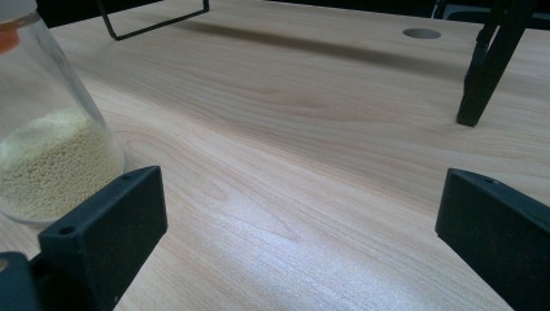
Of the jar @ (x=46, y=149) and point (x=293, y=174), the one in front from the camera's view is the jar @ (x=46, y=149).
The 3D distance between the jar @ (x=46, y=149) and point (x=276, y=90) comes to sixteen centimetres.
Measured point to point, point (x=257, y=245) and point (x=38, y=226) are ten centimetres apart.
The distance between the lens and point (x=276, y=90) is twenty-two centimetres.
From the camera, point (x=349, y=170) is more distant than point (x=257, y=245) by three centimetres.
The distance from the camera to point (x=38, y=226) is twelve centimetres.
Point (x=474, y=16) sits one hundred two centimetres from the camera.
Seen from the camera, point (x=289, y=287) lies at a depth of ten centimetres.
